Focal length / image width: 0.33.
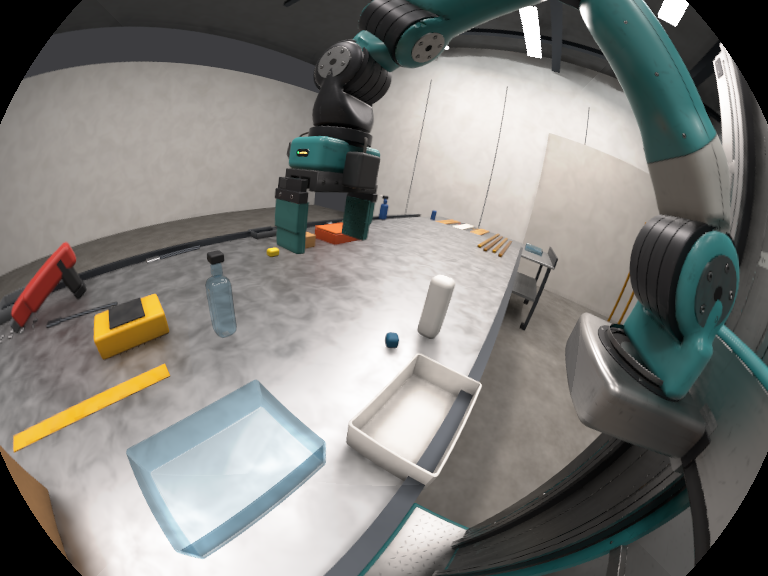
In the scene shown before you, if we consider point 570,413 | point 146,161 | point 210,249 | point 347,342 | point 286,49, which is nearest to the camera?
point 347,342

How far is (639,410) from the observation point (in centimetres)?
10.7

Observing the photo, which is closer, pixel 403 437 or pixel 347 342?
pixel 403 437

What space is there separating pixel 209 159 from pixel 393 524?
653.5 centimetres

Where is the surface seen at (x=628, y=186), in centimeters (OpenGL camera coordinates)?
(421.1, 174.8, -260.3)

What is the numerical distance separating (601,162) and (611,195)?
0.597 m

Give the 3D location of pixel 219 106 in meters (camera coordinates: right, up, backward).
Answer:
(-3.724, 4.109, -3.772)

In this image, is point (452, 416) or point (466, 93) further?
point (466, 93)

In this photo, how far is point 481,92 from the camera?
11.647ft

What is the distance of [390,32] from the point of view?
0.473ft

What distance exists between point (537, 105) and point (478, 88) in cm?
118.8

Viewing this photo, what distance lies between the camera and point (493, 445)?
1.164 metres

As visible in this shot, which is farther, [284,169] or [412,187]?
[284,169]

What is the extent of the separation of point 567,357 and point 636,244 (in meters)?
0.145

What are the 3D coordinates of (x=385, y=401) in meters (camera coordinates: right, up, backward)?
(0.002, -0.182, -0.377)

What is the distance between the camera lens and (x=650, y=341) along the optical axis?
0.147 metres

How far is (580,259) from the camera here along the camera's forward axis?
138.10 inches

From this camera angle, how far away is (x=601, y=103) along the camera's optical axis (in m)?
2.364

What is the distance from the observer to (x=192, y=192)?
4250 millimetres

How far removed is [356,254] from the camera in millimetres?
1041

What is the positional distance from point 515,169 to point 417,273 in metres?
4.143

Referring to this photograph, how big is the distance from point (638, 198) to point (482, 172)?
10.065ft

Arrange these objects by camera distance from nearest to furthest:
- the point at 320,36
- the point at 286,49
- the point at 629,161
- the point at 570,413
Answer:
the point at 570,413
the point at 629,161
the point at 320,36
the point at 286,49
